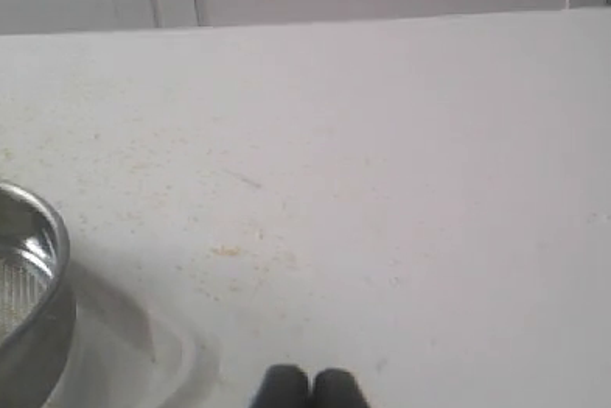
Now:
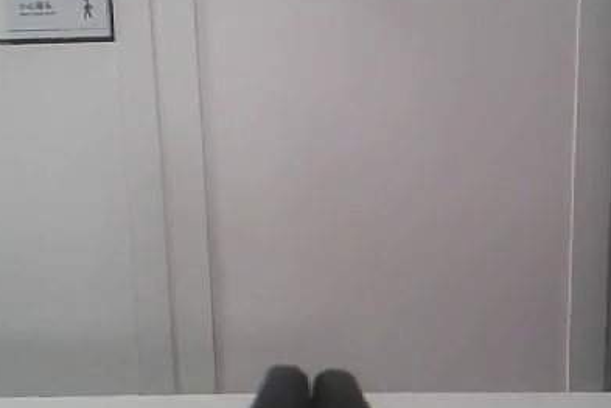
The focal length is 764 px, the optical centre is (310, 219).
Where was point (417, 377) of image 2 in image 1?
[410, 16]
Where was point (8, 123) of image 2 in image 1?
out of view
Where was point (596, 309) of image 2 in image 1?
out of view
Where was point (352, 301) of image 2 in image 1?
out of view
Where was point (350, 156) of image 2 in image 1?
out of view
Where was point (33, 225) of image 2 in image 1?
out of view
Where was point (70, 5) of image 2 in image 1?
out of view
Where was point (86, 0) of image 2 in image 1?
out of view
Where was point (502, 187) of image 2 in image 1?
out of view
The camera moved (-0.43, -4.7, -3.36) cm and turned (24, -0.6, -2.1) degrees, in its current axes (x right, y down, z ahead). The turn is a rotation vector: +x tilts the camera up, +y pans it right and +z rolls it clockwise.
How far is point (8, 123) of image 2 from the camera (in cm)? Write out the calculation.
Match in image 1: out of view, so can't triangulate
Estimated depth ~ 103.5 cm
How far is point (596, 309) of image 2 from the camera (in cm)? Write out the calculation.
Match in image 1: out of view, so can't triangulate
Estimated depth ~ 103.2 cm
